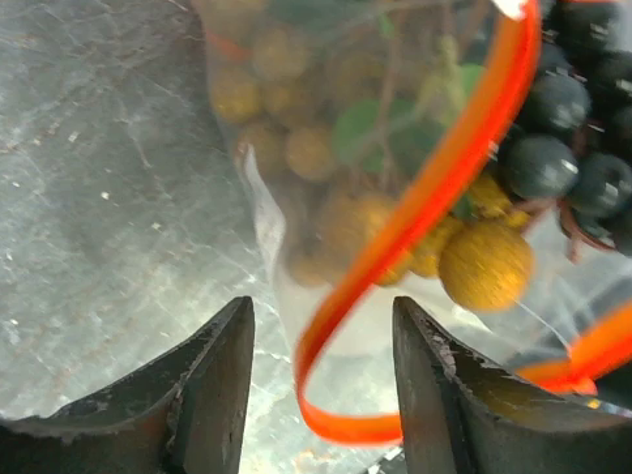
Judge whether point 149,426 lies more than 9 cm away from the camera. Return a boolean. False
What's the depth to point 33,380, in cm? 21.7 cm.
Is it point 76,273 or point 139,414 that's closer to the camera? Point 139,414.
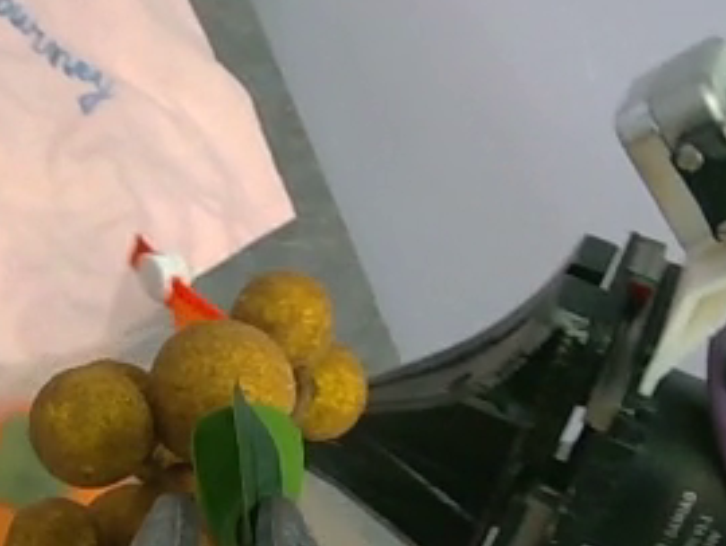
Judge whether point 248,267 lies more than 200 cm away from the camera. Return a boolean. False
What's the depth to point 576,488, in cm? 27.2 cm.
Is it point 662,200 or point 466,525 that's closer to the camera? Point 662,200.
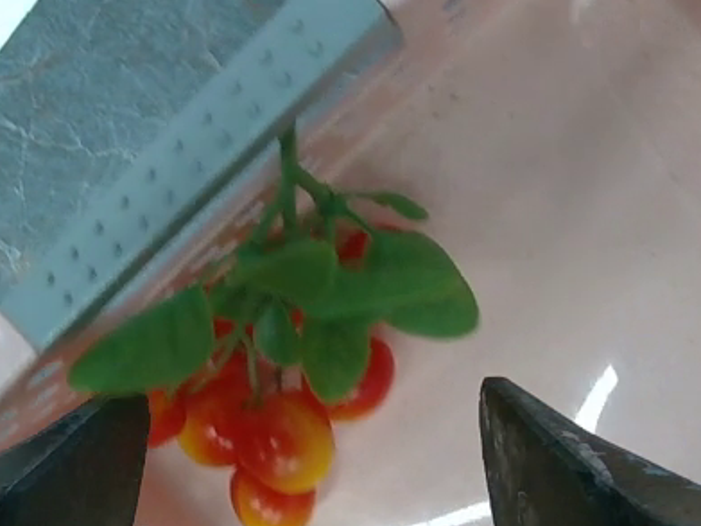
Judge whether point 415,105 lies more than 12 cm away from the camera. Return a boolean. True
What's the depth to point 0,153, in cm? 19.6 cm.
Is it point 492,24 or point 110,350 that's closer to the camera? Point 110,350.
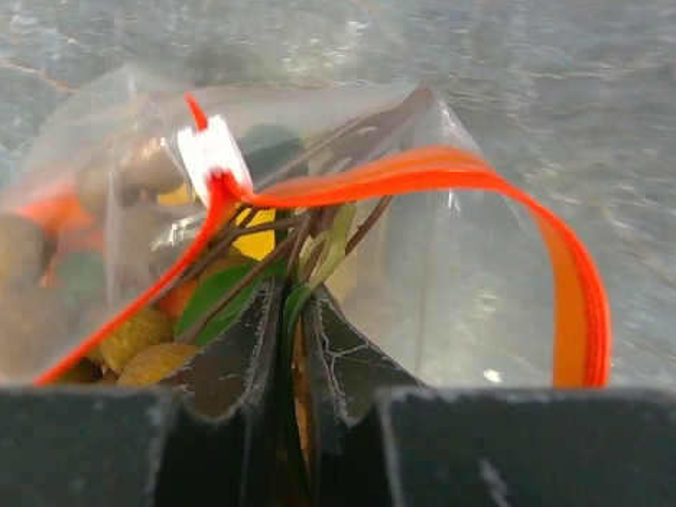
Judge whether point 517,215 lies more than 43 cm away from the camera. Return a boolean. False
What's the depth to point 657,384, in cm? 28.9 cm.
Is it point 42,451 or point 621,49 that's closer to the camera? Point 42,451.
